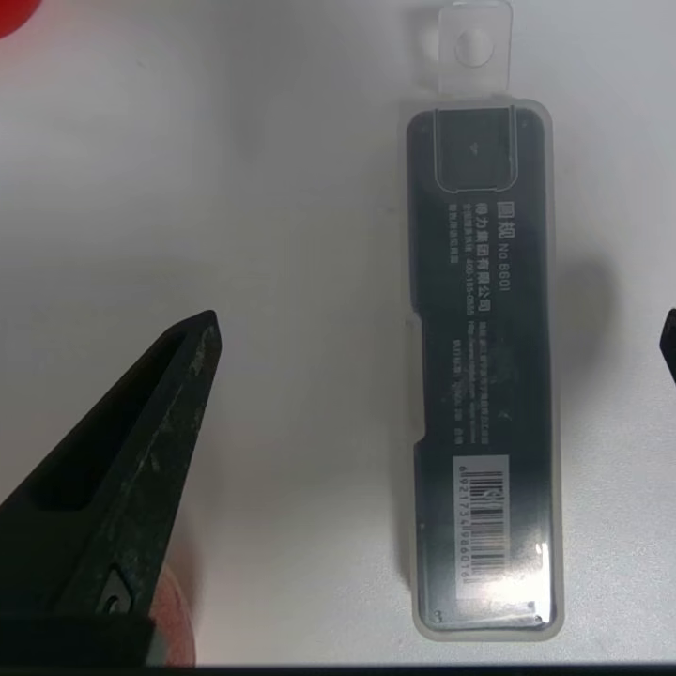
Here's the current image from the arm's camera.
Query: Measure the width of the barcode label from the image.
(a) 24 mm (b) 13 mm
Result: b
Query: What's the z-distance of the barcode label from the camera?
(a) 96 mm (b) 147 mm
Result: b
